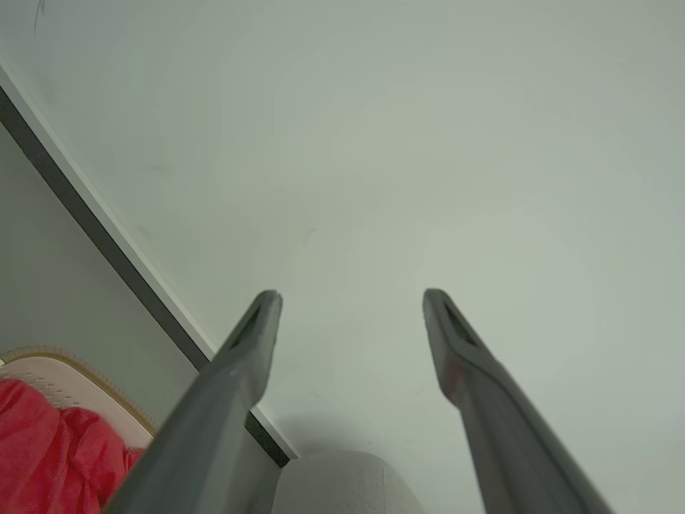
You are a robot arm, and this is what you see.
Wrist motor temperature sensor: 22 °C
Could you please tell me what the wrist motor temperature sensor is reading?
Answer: The wrist motor temperature sensor reads 22 °C.
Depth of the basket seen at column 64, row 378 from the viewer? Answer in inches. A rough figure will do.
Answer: 15 in
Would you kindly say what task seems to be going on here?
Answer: Possibly handling laundry or fabric
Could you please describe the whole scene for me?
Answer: Two grey gripper fingers reach in from the bottom, open and with nothing between them, in front of a large, plain, pale surface. A dark strip runs diagonally along the left edge of that surface, and a pale container holding bright red fabric sits in the lower left corner. A rounded, light grey object is partly visible at the bottom.
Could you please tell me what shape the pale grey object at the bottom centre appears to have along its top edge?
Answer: Rounded
